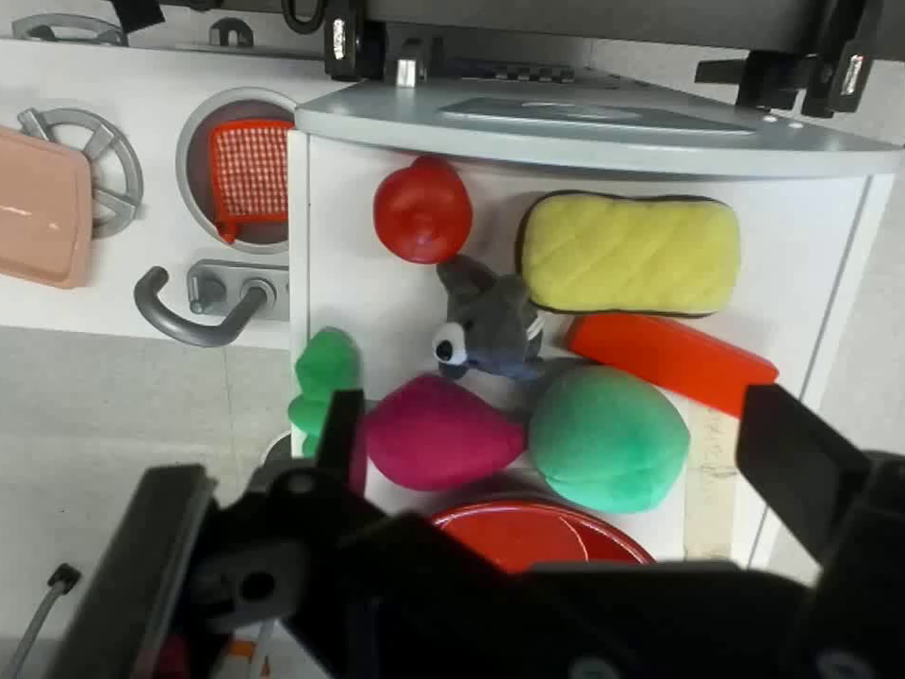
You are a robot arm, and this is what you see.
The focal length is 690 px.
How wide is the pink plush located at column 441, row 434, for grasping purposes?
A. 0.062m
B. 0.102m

A.

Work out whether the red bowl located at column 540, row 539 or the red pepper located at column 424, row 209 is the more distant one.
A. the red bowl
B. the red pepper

A.

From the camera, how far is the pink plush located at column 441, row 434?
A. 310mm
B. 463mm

A.

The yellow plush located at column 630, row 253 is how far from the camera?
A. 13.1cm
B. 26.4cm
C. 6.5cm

B.

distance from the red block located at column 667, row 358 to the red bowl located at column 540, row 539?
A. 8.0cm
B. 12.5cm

B.

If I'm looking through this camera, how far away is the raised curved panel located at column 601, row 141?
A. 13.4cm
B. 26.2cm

B.

